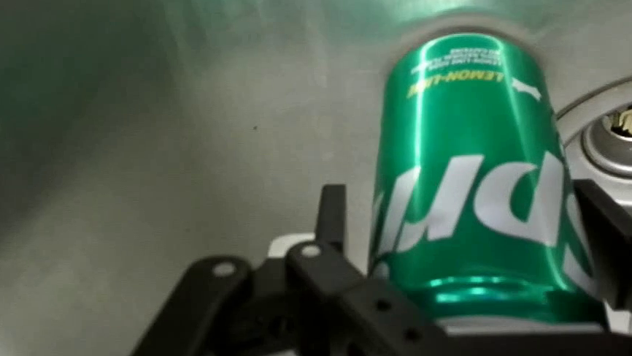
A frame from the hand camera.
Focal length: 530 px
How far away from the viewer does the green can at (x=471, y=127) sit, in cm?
14.1 centimeters from the camera.
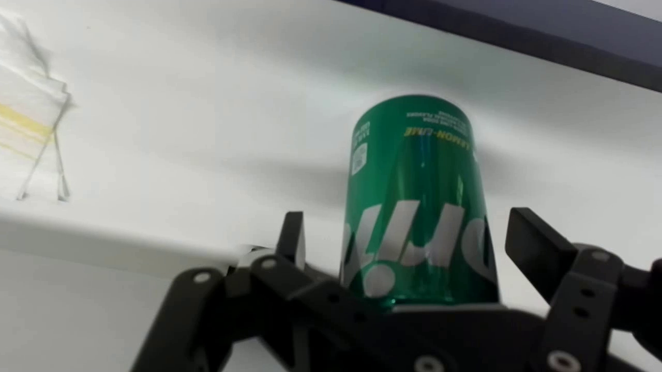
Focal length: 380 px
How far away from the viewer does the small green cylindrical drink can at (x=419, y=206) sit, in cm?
13.4 centimeters from the camera.
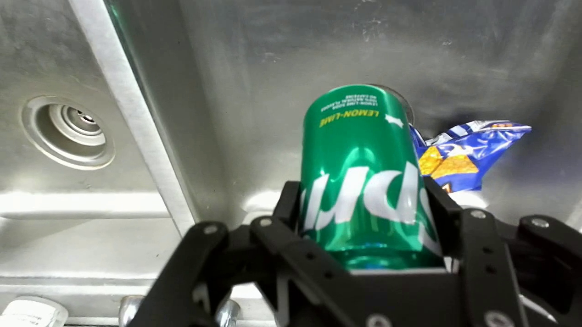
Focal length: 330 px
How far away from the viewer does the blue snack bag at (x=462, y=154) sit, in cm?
33.4 centimeters from the camera.
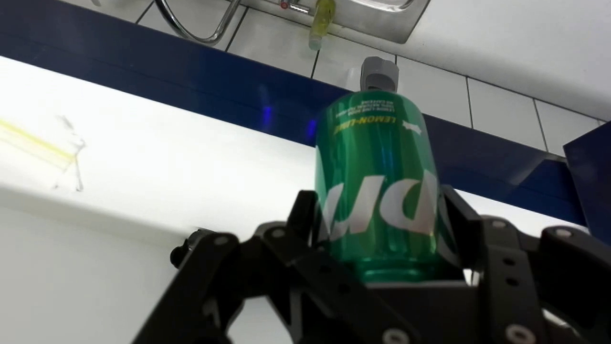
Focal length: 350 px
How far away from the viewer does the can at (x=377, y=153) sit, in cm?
14.3 centimeters from the camera.
